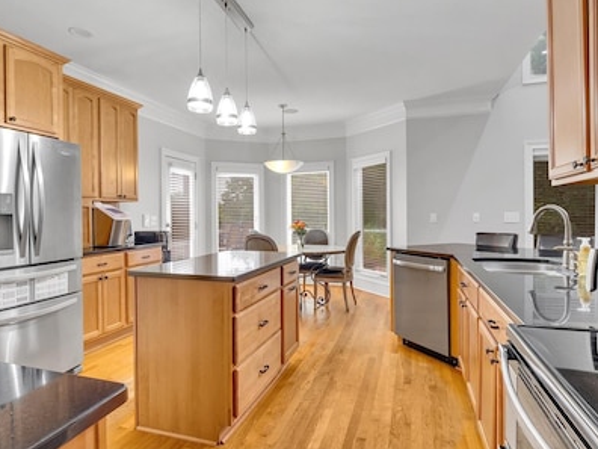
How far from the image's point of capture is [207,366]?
7.36ft

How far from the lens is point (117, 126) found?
13.9 ft

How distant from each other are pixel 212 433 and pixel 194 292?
74 centimetres

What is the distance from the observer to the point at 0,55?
9.21 feet

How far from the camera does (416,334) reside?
3552mm

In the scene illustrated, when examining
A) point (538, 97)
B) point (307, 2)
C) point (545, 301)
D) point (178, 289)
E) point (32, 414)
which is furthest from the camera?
point (538, 97)

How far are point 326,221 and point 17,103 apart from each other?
455 cm

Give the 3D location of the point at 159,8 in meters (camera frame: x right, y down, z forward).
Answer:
(-0.94, -1.44, 2.75)

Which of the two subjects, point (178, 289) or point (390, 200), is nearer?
point (178, 289)

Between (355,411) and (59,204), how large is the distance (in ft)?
8.05

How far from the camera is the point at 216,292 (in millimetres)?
2220

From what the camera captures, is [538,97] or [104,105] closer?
[104,105]

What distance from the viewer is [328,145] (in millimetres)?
6714

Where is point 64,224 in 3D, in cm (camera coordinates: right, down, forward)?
(-172, 0, 301)

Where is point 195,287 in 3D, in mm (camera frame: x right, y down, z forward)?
(-560, 338, 2250)

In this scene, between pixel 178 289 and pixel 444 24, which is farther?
pixel 444 24

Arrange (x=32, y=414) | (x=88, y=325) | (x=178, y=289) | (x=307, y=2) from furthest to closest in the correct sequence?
1. (x=88, y=325)
2. (x=307, y=2)
3. (x=178, y=289)
4. (x=32, y=414)

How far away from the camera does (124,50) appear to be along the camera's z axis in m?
3.45

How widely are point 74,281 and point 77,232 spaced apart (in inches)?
14.7

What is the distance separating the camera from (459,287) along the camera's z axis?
116 inches

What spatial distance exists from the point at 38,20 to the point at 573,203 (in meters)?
5.62

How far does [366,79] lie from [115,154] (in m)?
2.71

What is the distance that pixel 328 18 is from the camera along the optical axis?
3012mm
